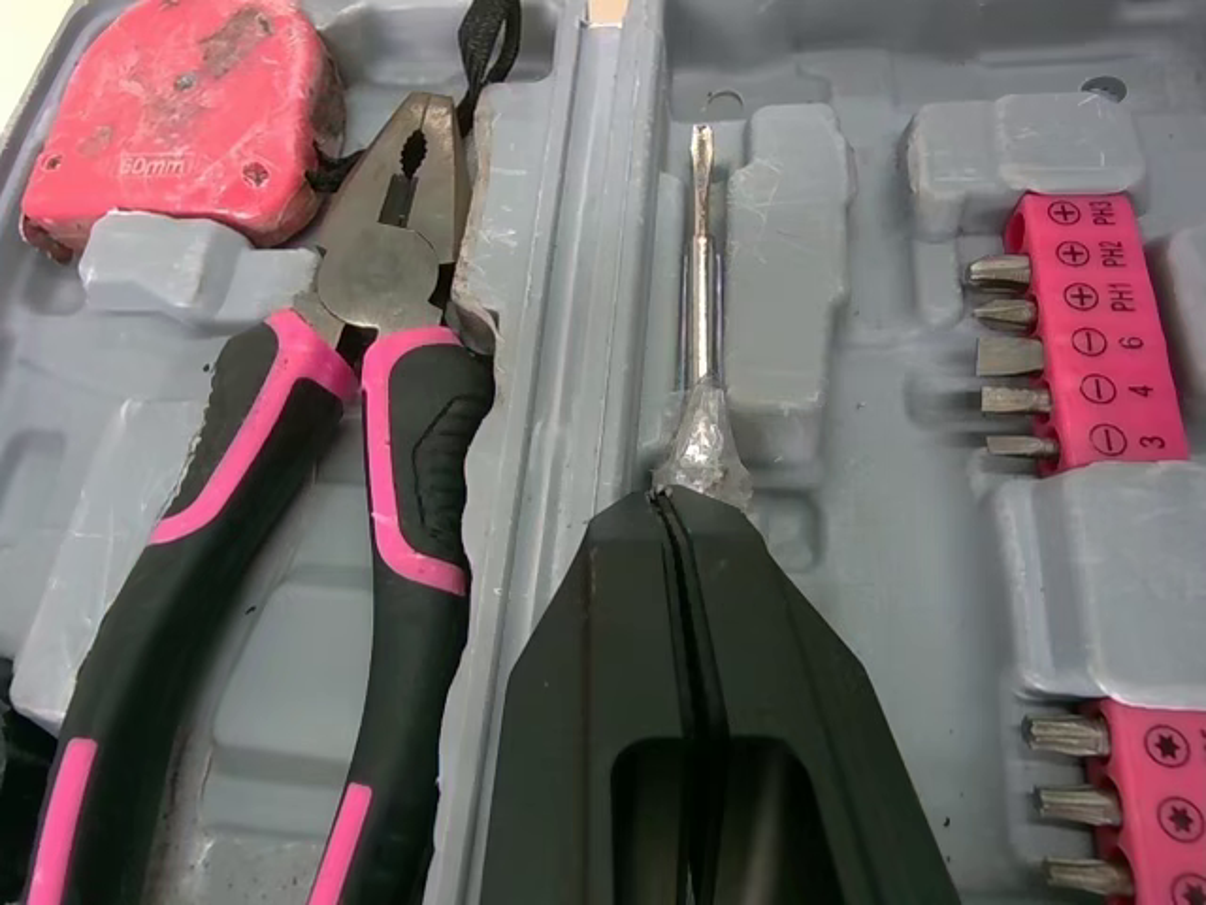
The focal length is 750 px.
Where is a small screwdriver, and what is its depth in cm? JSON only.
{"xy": [701, 264], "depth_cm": 12.0}
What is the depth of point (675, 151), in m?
0.133
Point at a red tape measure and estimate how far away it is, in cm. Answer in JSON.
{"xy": [179, 132], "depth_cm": 14.3}
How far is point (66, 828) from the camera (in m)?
0.093
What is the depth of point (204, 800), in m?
0.103
